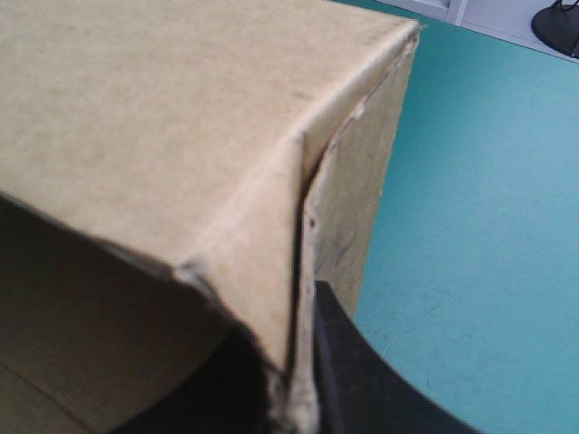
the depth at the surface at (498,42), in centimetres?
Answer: 46.0
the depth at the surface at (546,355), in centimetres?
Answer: 25.0
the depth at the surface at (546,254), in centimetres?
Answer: 29.2
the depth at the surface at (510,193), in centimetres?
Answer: 32.6
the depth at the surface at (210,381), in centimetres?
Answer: 7.5
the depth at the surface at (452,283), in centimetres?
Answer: 27.7
